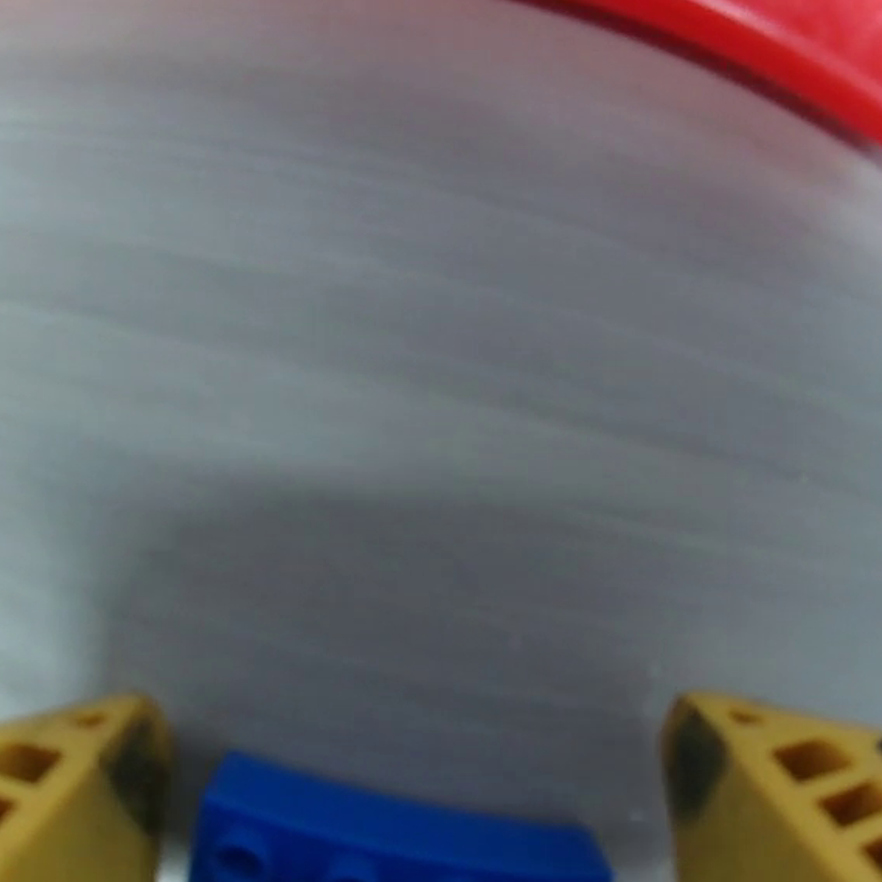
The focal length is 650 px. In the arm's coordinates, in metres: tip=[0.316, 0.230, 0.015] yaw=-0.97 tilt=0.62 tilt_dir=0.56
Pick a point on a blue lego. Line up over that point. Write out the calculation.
Blue lego: pixel (396, 834)
Going straight down, the gripper lands at: (437, 724)
Error right in the picture ≈ -0.006 m
Error up in the picture ≈ -0.014 m
Picture right, in the arm's axes = (cos(yaw), sin(yaw)) = (cos(-0.97), sin(-0.97)) = (0.565, -0.825)
Picture up, in the arm's axes = (-sin(yaw), cos(yaw)) = (0.825, 0.565)
Move = error right × picture right + error up × picture up = -0.006 × (0.565, -0.825) + (-0.014) × (0.825, 0.565) = (-0.015, -0.003) m
Goal = tip + move = (0.316, 0.230) + (-0.015, -0.003) = (0.301, 0.227) m
Length of the move = √((-0.015)² + (-0.003)²) = 0.015 m
Lined up before moving (within 0.02 m)? 0.015 < 0.02, so yes
